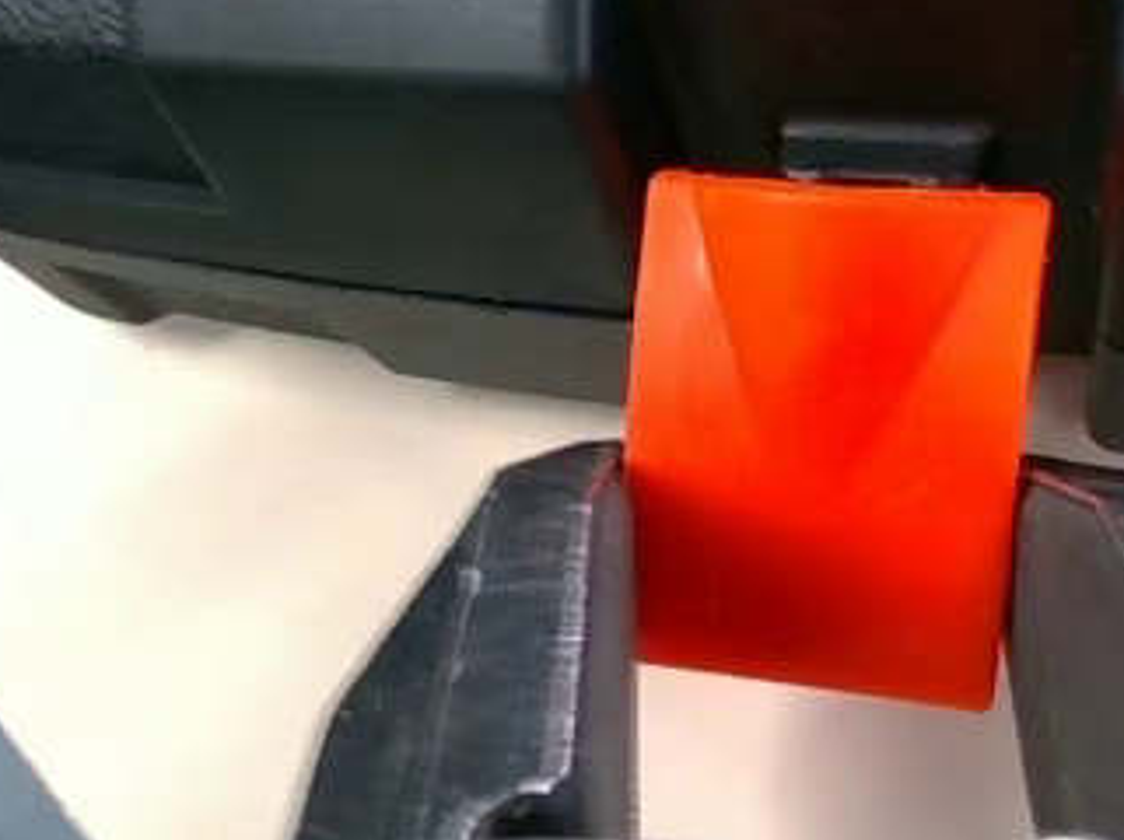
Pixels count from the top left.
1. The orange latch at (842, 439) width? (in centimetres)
About 3.0 centimetres.
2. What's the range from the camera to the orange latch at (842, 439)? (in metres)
About 0.102 metres.
